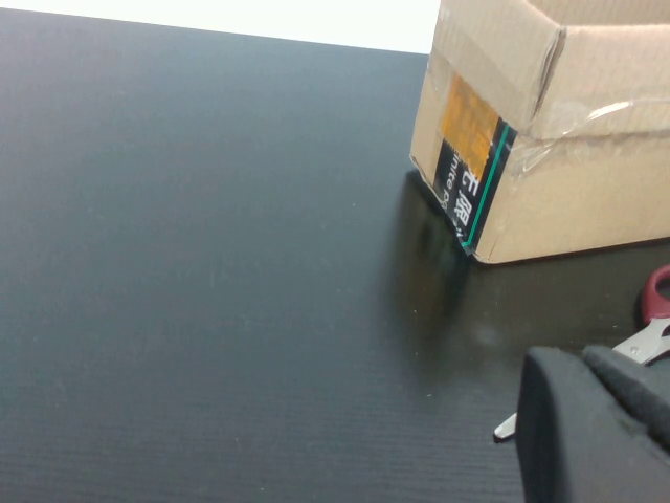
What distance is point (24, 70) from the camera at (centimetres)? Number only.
46

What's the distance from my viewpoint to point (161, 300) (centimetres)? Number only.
30

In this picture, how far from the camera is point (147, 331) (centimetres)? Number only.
29

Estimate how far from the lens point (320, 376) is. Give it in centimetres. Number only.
28

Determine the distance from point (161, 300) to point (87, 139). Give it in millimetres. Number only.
153

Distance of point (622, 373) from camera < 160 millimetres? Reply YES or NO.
YES

